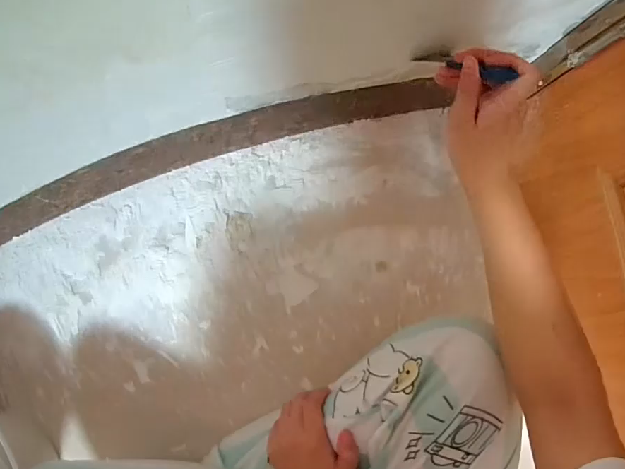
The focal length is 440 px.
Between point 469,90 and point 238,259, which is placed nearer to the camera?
point 469,90

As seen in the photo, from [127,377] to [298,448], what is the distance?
0.251 metres

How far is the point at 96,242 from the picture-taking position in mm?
509

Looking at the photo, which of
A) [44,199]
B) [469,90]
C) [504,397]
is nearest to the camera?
[469,90]

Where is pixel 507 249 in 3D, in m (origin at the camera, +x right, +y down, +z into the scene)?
(0.152, 0.009, 0.317)

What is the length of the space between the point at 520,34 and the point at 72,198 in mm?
529

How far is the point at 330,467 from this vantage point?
36.5 cm

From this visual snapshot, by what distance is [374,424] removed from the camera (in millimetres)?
362

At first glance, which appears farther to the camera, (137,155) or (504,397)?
(137,155)

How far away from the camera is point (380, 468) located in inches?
13.79

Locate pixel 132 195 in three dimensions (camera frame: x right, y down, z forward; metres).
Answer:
(-0.232, -0.056, 0.524)

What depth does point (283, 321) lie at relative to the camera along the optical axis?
20.48 inches

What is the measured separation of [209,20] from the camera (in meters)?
0.270

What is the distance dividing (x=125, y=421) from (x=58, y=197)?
0.934ft

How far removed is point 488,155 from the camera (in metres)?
0.313

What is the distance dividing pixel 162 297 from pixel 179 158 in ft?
0.546

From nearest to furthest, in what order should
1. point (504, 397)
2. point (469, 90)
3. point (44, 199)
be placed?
point (469, 90) < point (504, 397) < point (44, 199)

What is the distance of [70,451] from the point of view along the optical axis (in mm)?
464

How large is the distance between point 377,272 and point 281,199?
0.151 metres

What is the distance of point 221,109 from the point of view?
0.418 m

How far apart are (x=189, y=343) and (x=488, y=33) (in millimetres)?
475

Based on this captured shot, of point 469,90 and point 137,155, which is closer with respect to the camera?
point 469,90

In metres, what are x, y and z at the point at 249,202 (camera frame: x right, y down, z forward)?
(-0.078, -0.040, 0.536)
